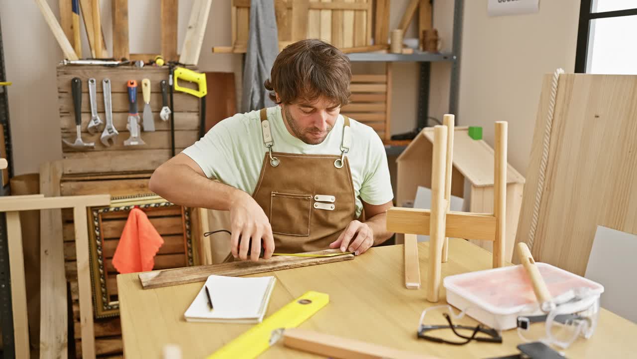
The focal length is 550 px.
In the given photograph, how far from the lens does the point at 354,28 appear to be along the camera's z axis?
334 centimetres

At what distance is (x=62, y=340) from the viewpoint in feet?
8.22

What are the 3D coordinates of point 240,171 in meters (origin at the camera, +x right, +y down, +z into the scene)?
(-0.26, -0.03, 1.86)

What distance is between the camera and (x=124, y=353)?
3.12ft

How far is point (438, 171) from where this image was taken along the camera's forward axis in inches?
43.5

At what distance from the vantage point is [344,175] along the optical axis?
6.06 feet

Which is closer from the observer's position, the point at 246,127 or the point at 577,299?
the point at 577,299

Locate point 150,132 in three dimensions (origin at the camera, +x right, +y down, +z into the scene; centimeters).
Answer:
(-83, -23, 271)

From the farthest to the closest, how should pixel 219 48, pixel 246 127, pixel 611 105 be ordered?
1. pixel 219 48
2. pixel 246 127
3. pixel 611 105

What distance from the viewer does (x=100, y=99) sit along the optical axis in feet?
8.55

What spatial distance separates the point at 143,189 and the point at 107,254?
35cm

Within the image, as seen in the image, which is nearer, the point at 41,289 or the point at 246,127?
the point at 246,127

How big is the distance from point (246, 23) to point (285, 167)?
165cm

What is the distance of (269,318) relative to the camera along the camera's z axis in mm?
1037

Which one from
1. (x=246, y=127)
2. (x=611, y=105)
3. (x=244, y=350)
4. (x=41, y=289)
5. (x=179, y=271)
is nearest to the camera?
(x=244, y=350)

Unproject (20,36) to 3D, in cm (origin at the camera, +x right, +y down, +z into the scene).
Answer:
(-163, -78, 299)

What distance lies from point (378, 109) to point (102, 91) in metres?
1.59

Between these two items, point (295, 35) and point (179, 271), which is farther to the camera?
point (295, 35)

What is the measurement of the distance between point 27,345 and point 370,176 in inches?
64.5

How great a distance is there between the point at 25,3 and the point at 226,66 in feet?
3.68

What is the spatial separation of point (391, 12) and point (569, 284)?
2.75 meters

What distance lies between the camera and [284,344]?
37.9 inches

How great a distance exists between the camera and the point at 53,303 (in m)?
2.57
